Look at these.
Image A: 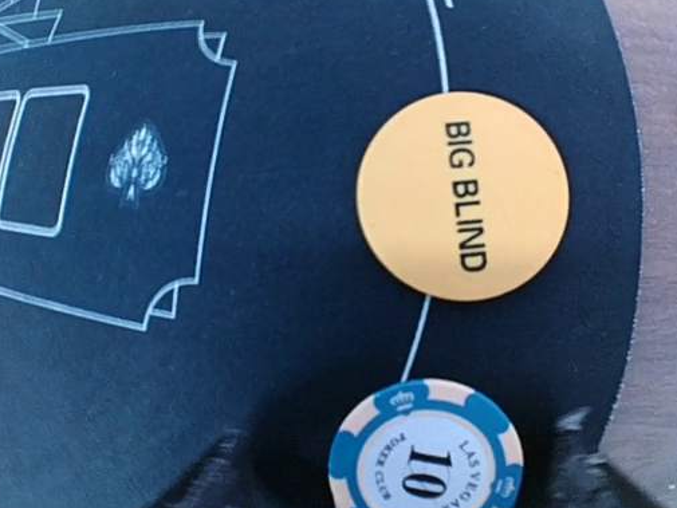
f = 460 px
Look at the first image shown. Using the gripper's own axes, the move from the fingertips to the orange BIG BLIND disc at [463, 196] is 1.4 centimeters to the right, 5.1 centimeters up and 3.1 centimeters forward.
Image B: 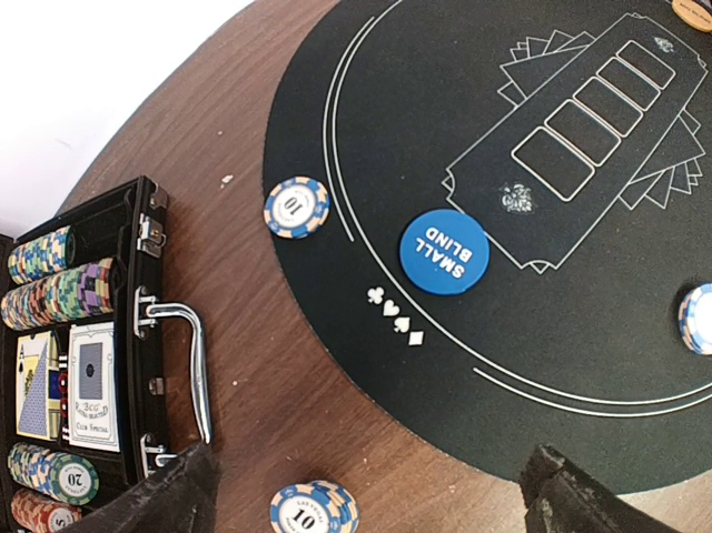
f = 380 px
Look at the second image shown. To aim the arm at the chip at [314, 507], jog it 2.8 centimeters to the left and 9.0 centimeters down.
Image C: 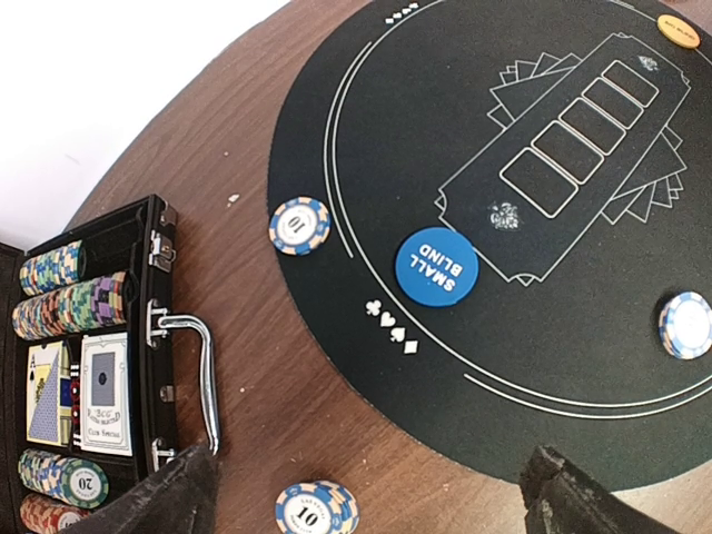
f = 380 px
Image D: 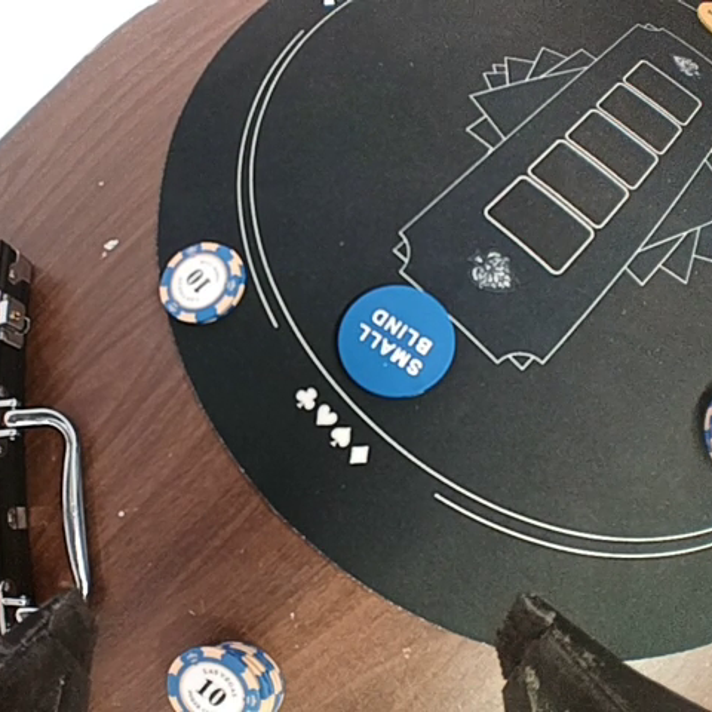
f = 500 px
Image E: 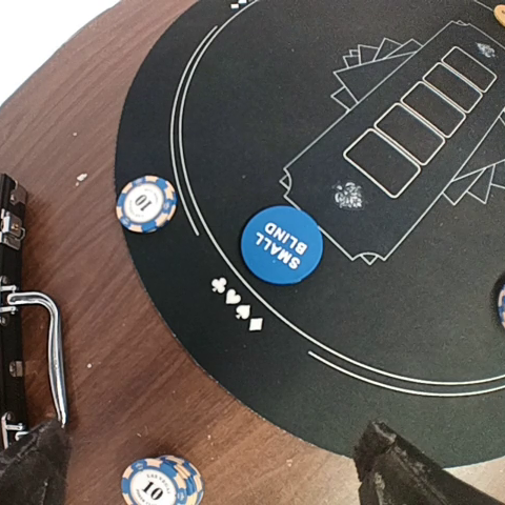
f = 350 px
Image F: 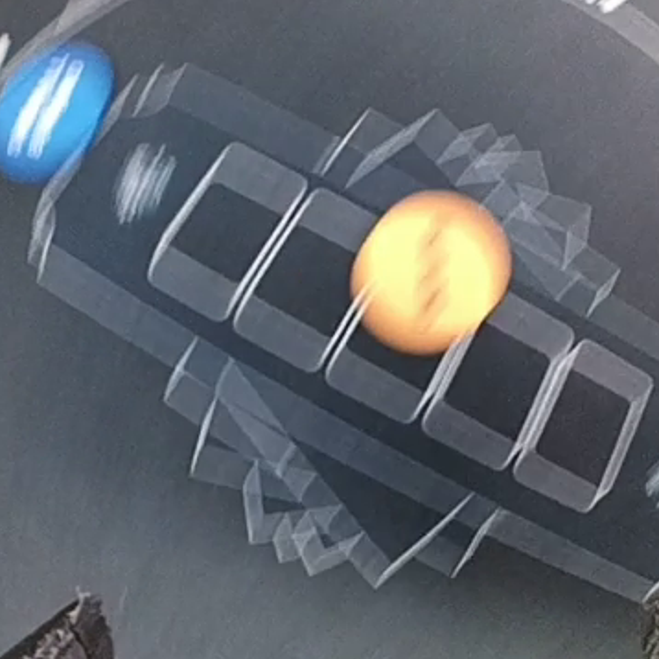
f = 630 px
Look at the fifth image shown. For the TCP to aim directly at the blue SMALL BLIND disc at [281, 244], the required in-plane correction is 4.1 centimeters to the right and 1.1 centimeters up.
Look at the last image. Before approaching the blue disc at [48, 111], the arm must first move 12.6 centimeters to the left and 7.2 centimeters up.
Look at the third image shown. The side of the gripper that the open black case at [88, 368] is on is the left.
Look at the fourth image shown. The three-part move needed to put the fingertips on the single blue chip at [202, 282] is 4.3 centimeters to the left, 3.1 centimeters up and 15.7 centimeters forward.
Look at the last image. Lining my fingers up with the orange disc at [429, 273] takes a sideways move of 1.8 centimeters to the right.
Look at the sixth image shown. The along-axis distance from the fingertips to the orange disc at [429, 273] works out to 13.5 centimeters.
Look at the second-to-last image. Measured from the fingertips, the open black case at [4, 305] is 18.9 centimeters away.
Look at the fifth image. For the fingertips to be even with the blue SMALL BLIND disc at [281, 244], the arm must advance 13.0 centimeters.
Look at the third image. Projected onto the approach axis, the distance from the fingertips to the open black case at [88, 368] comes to 11.6 centimeters.
